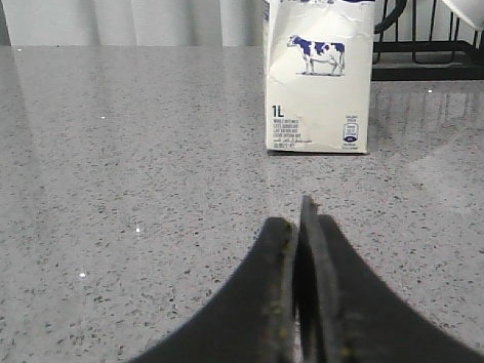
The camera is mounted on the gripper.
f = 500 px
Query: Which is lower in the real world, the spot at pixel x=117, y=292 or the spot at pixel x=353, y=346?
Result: It's the spot at pixel x=117, y=292.
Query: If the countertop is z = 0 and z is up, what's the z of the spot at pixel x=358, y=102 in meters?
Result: It's 0.043 m up.
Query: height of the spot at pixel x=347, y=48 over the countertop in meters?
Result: Its height is 0.081 m.
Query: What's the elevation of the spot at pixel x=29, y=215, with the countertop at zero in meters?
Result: It's 0.000 m up.
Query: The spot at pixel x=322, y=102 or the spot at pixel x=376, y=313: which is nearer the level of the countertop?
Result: The spot at pixel x=322, y=102 is lower.
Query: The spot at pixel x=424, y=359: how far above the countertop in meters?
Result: It's 0.107 m up.
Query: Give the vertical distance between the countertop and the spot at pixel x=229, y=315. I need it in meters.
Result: It's 0.104 m up.
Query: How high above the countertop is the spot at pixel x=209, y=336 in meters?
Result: It's 0.106 m up.
